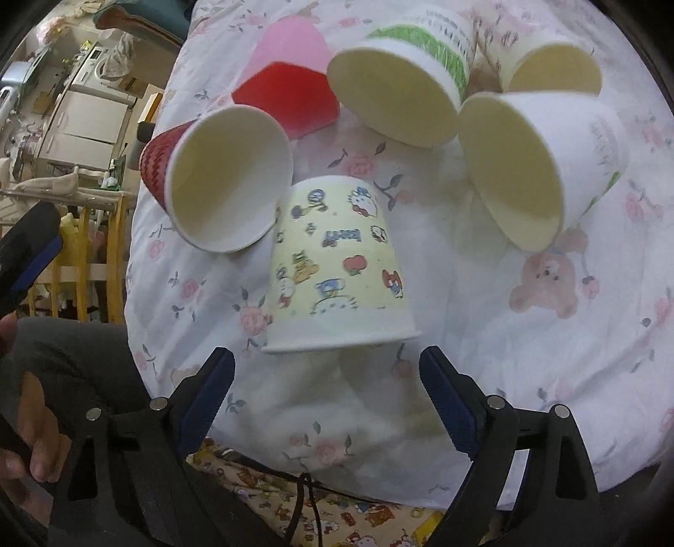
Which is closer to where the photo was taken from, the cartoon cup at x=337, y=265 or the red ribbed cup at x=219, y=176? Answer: the cartoon cup
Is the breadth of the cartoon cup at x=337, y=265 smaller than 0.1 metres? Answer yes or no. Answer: yes
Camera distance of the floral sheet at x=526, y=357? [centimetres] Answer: about 9.9 centimetres
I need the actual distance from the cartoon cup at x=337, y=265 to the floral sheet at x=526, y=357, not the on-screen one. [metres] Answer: about 0.109 metres
